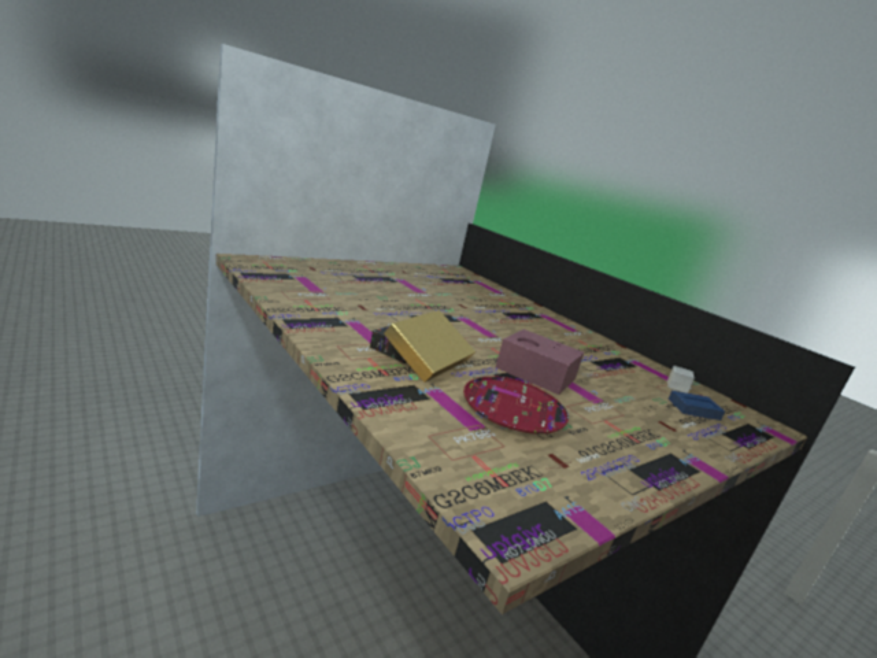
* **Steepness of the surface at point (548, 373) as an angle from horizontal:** 90 degrees
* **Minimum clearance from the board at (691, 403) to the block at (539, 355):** 17.9 cm
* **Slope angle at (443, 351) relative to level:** 28 degrees
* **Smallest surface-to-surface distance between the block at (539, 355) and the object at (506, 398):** 3.9 cm
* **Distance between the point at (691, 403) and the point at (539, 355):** 29.0 cm
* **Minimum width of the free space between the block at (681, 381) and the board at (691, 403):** 4.4 cm
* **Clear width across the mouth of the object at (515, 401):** 15.7 cm
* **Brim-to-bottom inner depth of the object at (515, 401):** 1.1 cm
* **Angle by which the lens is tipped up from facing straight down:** 71 degrees
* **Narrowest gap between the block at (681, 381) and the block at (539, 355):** 21.4 cm
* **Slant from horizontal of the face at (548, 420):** 3 degrees
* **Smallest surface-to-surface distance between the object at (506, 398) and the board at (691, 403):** 26.0 cm
